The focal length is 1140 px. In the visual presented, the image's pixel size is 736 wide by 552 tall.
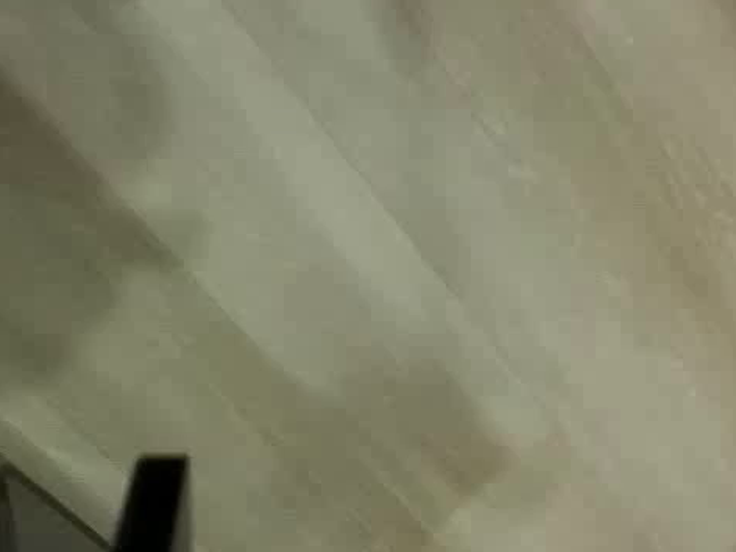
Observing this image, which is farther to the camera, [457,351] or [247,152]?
[457,351]

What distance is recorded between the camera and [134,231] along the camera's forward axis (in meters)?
1.344

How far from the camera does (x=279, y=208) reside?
139.3cm

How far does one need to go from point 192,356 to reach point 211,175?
231mm

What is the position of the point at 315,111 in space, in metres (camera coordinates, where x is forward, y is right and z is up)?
(1.369, -0.064, 0.192)

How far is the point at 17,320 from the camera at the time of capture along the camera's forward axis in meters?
1.327

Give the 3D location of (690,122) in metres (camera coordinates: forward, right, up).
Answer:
(1.530, 0.409, 0.194)

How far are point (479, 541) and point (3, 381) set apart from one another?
2.365 ft

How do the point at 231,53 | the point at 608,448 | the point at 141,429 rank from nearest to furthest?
the point at 231,53 < the point at 141,429 < the point at 608,448

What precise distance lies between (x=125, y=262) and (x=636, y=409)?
2.512 ft

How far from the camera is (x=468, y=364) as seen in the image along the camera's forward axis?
1.548 m

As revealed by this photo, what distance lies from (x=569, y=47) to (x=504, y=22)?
94 mm

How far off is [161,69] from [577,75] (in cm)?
51.5

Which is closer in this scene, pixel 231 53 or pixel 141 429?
pixel 231 53

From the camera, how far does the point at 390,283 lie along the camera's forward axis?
1.473m

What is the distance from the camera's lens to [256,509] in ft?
4.986

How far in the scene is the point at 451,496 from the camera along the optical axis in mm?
1609

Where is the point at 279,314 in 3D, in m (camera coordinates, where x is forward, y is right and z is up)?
(1.439, -0.112, -0.049)

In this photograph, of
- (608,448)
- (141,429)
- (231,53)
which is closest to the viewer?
(231,53)

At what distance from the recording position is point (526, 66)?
1435 millimetres

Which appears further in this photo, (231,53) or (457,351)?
(457,351)

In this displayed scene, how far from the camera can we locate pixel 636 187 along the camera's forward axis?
1.539 meters

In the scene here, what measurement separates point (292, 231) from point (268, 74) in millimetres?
193
